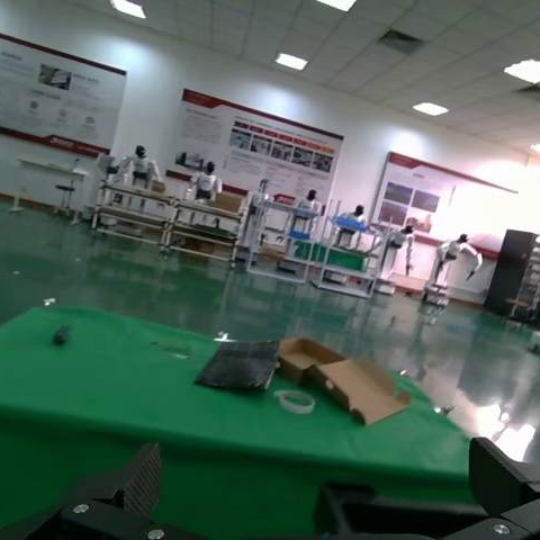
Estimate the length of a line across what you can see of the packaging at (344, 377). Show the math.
Actual size ≈ 40.8 cm
Opposite edges: (283, 341), (399, 410)
Size in the image = √((399 − 283)² + (410 − 341)²) = 135 px
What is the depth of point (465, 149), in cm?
926.9
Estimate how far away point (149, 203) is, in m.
7.41
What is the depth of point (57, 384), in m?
0.87
